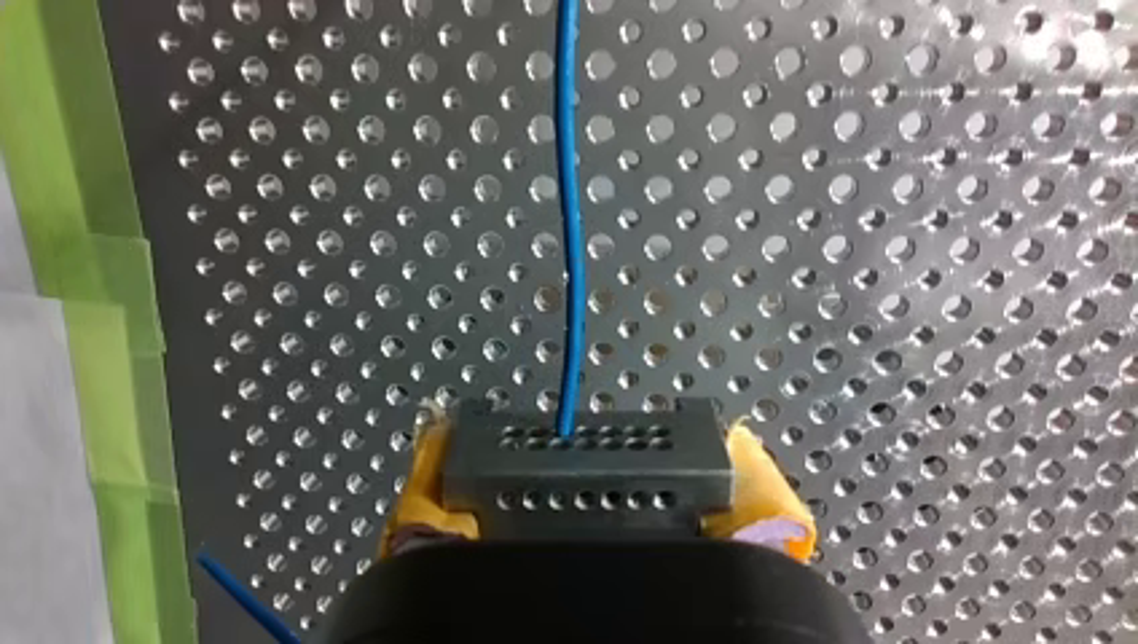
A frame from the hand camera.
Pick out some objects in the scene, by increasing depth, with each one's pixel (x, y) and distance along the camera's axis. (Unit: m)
- green masking tape: [63, 148], 0.300 m
- white paper sheet: [17, 275], 0.320 m
- white paper sheet: [52, 575], 0.375 m

